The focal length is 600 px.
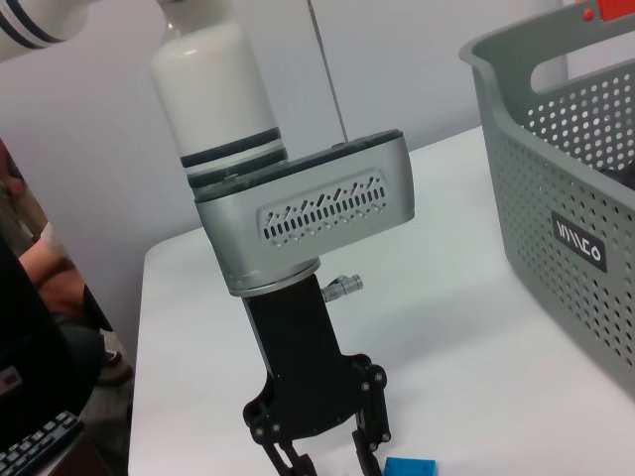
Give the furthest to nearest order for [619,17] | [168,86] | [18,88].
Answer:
1. [18,88]
2. [619,17]
3. [168,86]

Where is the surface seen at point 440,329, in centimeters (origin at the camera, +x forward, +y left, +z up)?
(48.9, -9.5, -7.2)

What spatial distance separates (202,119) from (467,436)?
0.261 meters

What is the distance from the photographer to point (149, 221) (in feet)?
2.558

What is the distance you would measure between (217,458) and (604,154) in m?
0.420

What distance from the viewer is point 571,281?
39.8 centimetres

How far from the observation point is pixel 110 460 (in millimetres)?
945

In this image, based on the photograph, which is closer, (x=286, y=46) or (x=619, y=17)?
(x=619, y=17)

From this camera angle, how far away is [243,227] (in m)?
0.307

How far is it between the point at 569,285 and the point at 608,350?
48 millimetres

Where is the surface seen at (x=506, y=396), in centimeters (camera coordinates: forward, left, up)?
(41.4, -12.5, -10.6)

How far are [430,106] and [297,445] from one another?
514mm

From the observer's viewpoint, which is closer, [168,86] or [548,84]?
[168,86]

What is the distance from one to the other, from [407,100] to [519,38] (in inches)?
12.45

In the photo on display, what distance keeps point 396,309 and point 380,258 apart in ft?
0.283

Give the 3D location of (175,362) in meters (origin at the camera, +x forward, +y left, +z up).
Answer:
(0.555, 0.136, -0.111)

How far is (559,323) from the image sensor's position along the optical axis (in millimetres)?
452

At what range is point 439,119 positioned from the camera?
809 millimetres

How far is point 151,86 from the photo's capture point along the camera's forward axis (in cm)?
70.1

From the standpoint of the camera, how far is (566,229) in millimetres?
376

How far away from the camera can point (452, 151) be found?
757mm

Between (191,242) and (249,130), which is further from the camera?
(191,242)

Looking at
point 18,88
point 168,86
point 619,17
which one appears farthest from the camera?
point 18,88
